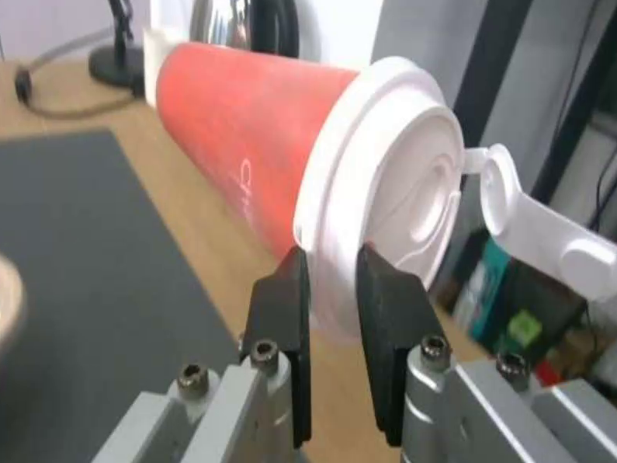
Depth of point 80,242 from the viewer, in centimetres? 43.7 cm
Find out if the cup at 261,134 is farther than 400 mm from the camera no
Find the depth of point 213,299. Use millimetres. 428 mm
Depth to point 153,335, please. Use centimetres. 37.7 cm
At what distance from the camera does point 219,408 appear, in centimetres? 7.3 cm
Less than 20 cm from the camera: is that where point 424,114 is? yes
